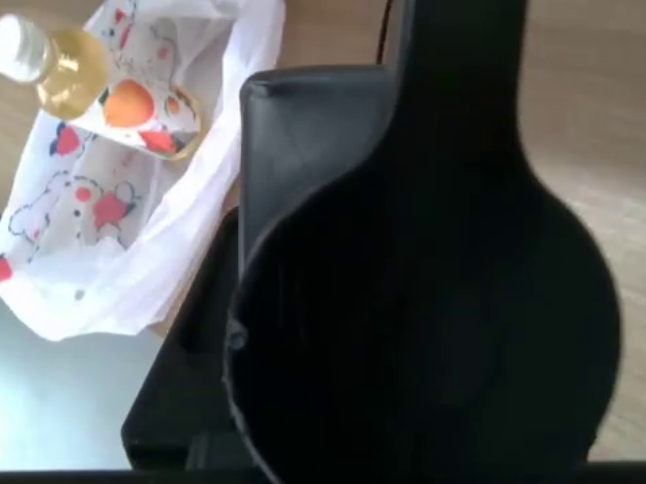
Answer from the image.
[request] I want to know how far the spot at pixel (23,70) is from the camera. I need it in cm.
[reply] Depth: 26.9 cm.
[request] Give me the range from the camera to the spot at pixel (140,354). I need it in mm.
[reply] About 1334 mm from the camera.
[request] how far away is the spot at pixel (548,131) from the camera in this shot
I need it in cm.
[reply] That's 29.2 cm.
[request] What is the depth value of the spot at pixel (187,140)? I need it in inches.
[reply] Roughly 15.4 in from the viewpoint.
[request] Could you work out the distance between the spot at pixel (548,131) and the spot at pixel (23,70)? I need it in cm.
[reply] Straight line: 34.2 cm.
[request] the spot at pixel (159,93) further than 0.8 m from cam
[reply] No.
